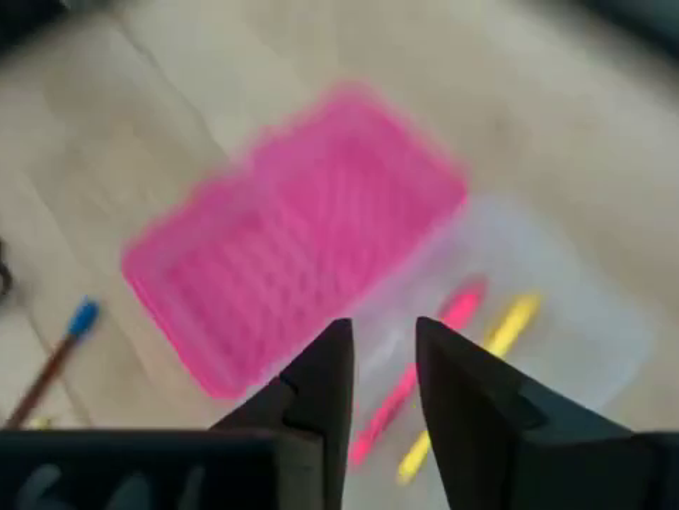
How much distance separates the camera from the spot at pixel (157, 420)? Reply in plain English.
=> Its depth is about 12 inches.
I'm trying to figure out how much farther back the spot at pixel (85, 36) is than the spot at pixel (248, 230). Any idea? Reply in plain English.
=> 4 inches more distance.
How much farther off is the spot at pixel (153, 43) than the spot at pixel (310, 275)? Reply in plain English.
=> 4 inches, approximately.
i need the depth for the spot at pixel (658, 139)
Reply in plain English.
=> It's 14 inches away.
So how far away from us is the spot at pixel (589, 274) in this picture? Reply in plain English.
=> Approximately 12 inches.
